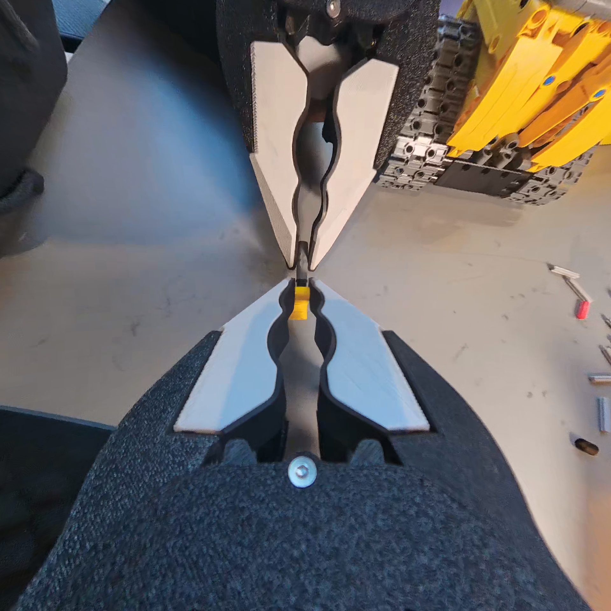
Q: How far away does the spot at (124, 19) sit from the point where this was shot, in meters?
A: 0.210 meters
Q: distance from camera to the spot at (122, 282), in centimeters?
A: 14.9 centimeters
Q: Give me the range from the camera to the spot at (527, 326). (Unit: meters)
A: 0.192 meters
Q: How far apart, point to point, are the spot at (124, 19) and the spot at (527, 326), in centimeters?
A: 40.2 centimeters
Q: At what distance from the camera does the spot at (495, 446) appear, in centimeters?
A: 6.0 centimeters
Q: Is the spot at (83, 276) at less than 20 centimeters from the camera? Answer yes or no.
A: Yes
